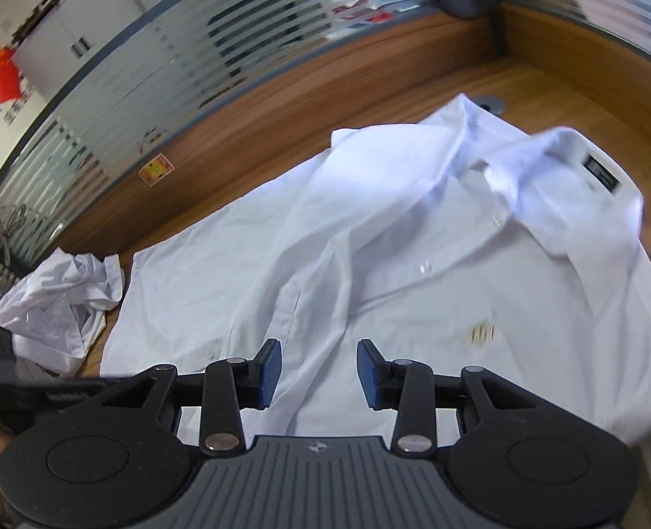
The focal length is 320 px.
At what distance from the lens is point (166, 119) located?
0.509m

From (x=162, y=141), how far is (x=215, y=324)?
0.359 meters

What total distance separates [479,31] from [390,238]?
1.739 feet

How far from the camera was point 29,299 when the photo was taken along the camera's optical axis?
44.8 cm

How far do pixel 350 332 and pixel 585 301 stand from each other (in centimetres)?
24.2

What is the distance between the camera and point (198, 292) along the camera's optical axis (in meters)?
0.472

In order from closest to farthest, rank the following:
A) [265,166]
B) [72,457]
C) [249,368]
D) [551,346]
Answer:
[72,457], [249,368], [551,346], [265,166]

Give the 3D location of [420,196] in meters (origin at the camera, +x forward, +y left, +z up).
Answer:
(0.384, -0.113, 0.081)

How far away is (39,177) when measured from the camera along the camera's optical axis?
487mm

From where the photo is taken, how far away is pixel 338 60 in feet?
1.695

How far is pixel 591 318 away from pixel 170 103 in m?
0.669

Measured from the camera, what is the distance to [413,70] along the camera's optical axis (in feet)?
1.813

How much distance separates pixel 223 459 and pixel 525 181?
1.330 feet

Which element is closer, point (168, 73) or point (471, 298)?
point (471, 298)

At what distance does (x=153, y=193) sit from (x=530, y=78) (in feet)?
2.491

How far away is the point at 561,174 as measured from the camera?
0.318 metres

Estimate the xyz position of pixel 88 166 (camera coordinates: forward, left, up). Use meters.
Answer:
(0.519, 0.466, 0.198)

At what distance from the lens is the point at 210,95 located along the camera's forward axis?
20.13 inches

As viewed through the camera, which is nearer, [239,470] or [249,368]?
[239,470]

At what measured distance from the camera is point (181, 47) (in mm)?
436

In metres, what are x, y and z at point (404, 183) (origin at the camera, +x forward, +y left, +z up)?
(0.406, -0.100, 0.102)

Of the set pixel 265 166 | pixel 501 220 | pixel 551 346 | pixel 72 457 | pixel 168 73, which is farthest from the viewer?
pixel 265 166

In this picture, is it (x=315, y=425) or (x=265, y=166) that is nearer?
(x=315, y=425)
